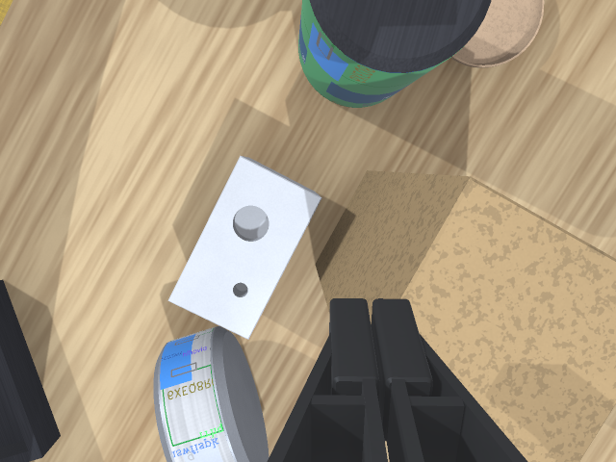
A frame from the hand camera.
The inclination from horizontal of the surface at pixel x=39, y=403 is 90 degrees.
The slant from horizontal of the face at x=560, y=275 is 0 degrees.
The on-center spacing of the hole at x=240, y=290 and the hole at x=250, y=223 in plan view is 1.3 inches.
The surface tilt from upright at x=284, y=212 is 90 degrees.
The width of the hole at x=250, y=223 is 0.7 inches.
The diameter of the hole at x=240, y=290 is 0.3 inches.
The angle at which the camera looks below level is 83 degrees.
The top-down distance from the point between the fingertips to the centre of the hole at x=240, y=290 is 1.8 inches.
